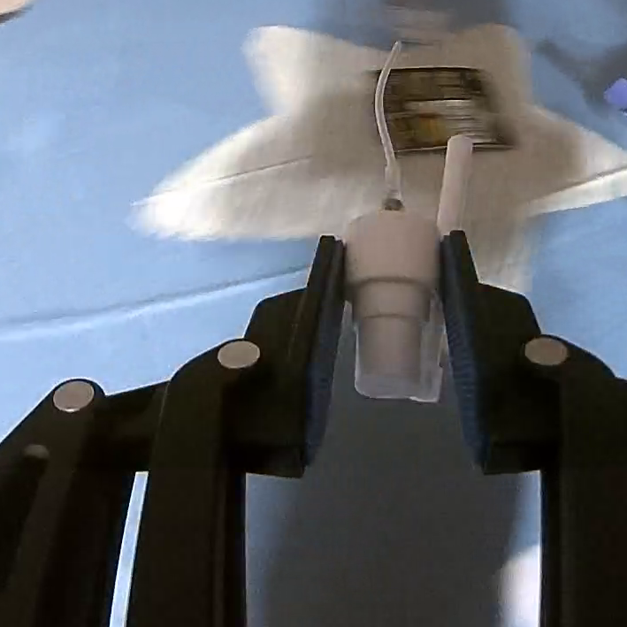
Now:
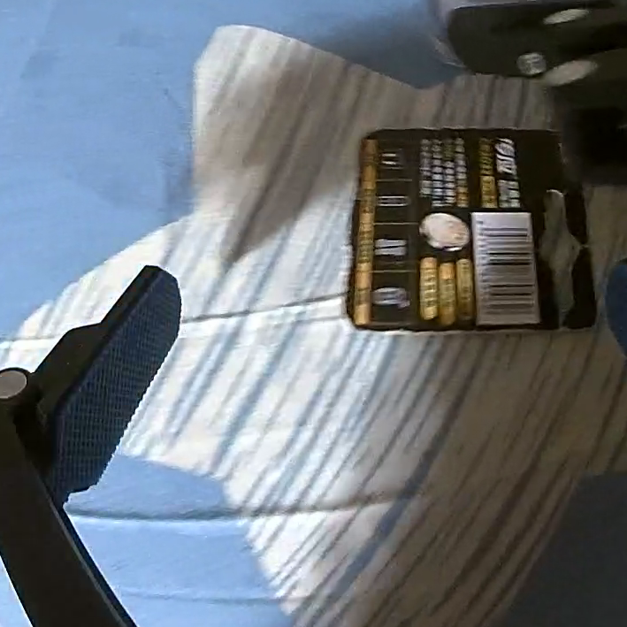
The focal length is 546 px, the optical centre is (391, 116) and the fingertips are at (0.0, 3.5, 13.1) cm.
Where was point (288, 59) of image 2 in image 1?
[308, 41]
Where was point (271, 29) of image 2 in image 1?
[291, 27]
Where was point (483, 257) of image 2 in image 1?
[446, 118]
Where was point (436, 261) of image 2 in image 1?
[419, 120]
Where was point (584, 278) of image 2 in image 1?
[505, 128]
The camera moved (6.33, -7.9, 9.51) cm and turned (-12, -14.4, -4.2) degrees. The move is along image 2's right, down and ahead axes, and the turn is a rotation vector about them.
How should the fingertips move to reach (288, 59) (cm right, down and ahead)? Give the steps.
Match in image 1: (308, 41)
Lens distortion: small
Without the rotation = (308, 41) rotated by (12, 14.4, 4.2) degrees = (456, -82)
Shift in x = 456 - 288 = 168 px
Pixels from centre = 456 - 391 = 65 px
Depth = (focal length × move right - pixels from centre × move ahead) / shift = (546 × 6.33 - 65 × 9.51) / 168 = (3456.18 - 618.15) / 168 = 2838.03 / 168 = 16.9 cm
Right of the camera = (x - centre x) × depth / focal length = (288 - 391) × 16.9 / 546 = -3.2 cm
Down from the camera = (y - centre y) × depth / focal length = (59 - 116) × 16.9 / 546 = -1.8 cm
From the fingertips = (right, down, depth) - fingertips = (-3.2, -1.8, 16.9) - (0.0, 3.5, 13.1) = (-3.2, -5.3, 3.8) cm
Would closing now pinch that exact spot? no
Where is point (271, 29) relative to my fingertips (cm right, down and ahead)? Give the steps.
Match in image 1: (291, 27)
Lens distortion: small
Without the rotation = (291, 27) rotated by (12, 14.4, 4.2) degrees = (439, -97)
Shift in x = 439 - 271 = 168 px
Pixels from centre = 439 - 391 = 48 px
Depth = (focal length × move right - pixels from centre × move ahead) / shift = (546 × 6.33 - 48 × 9.51) / 168 = (3456.18 - 456.48) / 168 = 2999.7 / 168 = 17.9 cm
Right of the camera = (x - centre x) × depth / focal length = (271 - 391) × 17.9 / 546 = -3.9 cm
Down from the camera = (y - centre y) × depth / focal length = (29 - 116) × 17.9 / 546 = -2.9 cm
From the fingertips = (right, down, depth) - fingertips = (-3.9, -2.9, 17.9) - (0.0, 3.5, 13.1) = (-3.9, -6.4, 4.8) cm
Would closing now pinch that exact spot? no
